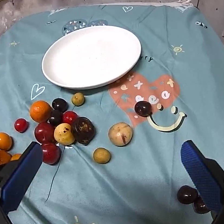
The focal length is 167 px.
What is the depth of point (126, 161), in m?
0.26
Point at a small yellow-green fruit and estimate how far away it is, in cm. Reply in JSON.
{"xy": [101, 155], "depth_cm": 25.1}
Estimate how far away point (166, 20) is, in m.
0.51
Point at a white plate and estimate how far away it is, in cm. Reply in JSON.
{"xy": [61, 58], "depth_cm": 44.8}
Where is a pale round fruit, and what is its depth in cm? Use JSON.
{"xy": [120, 134], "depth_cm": 26.6}
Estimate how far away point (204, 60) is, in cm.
36.7
